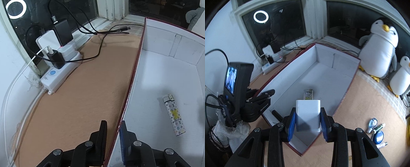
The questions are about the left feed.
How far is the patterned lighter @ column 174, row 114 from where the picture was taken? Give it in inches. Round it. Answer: 6 in
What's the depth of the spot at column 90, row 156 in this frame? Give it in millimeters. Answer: 64 mm
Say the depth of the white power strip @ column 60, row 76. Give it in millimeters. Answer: 229 mm
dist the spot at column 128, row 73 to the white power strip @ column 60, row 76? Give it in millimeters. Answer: 155 mm
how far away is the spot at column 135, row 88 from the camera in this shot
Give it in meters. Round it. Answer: 0.20 m
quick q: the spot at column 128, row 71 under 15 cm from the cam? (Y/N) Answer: N
